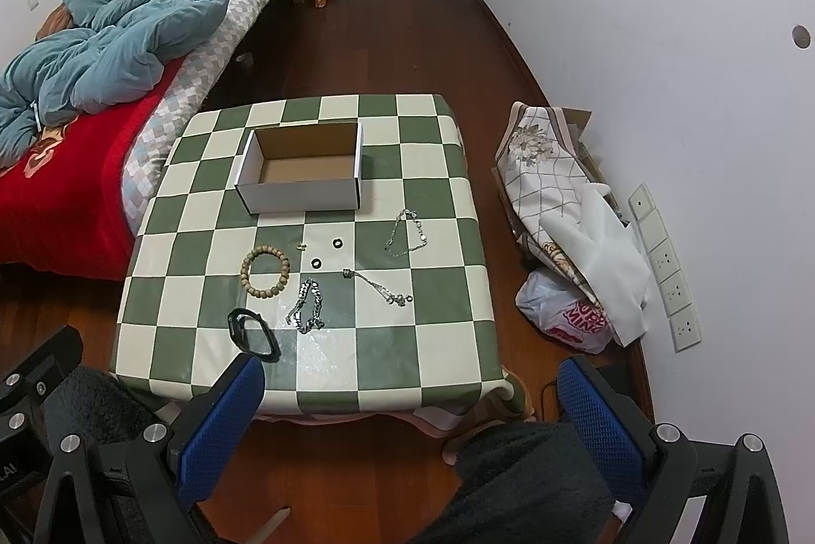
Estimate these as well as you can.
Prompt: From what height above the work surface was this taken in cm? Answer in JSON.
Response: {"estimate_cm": 43.0}

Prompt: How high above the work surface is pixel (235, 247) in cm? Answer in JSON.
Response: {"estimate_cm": 0.0}

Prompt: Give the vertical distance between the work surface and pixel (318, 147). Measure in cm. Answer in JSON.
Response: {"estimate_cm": 2.4}

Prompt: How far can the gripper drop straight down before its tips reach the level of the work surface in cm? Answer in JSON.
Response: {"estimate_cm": 30.0}

